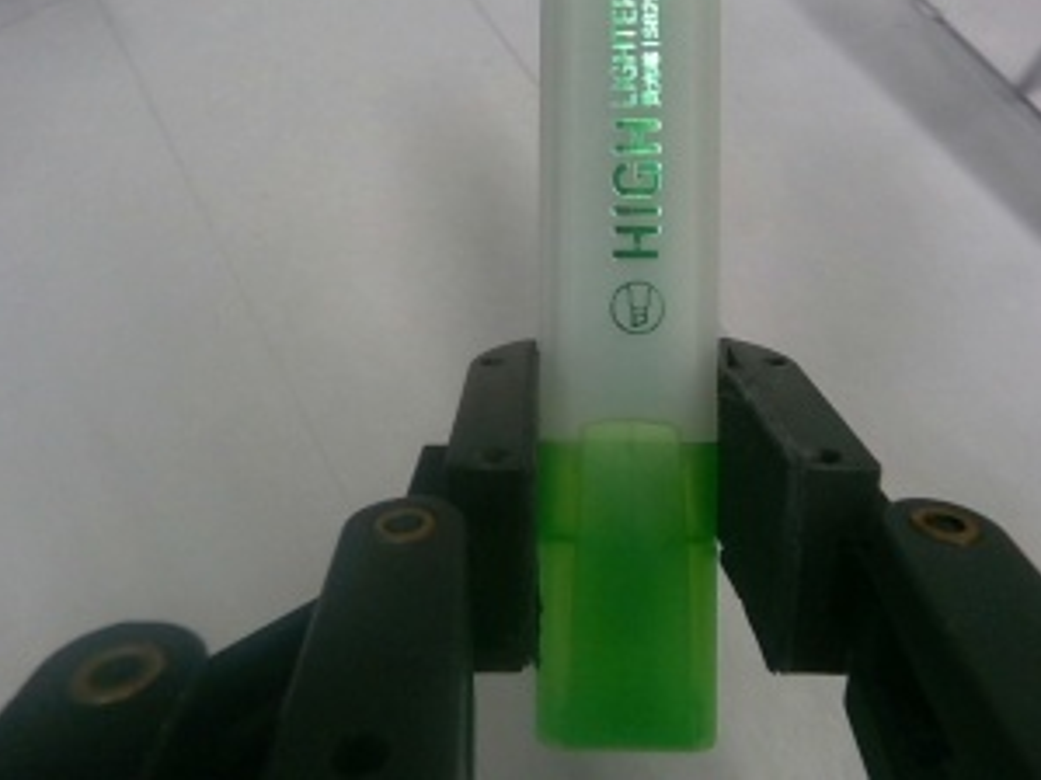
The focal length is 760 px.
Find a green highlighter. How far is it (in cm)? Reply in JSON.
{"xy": [628, 1], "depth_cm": 8.8}
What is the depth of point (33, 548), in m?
0.169
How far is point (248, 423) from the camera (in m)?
0.174
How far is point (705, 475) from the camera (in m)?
0.086
